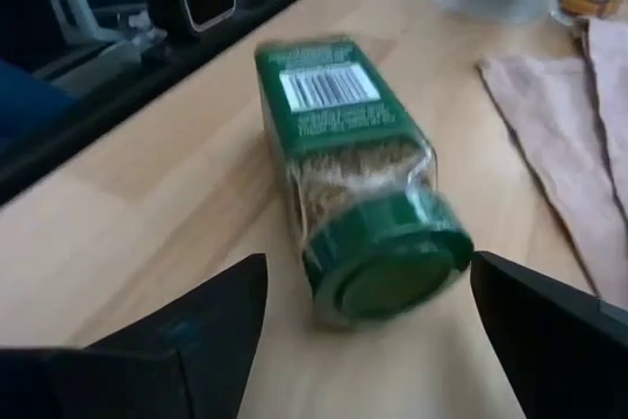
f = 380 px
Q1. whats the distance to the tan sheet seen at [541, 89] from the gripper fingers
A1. 0.160m

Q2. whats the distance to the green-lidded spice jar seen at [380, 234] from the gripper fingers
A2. 0.029m

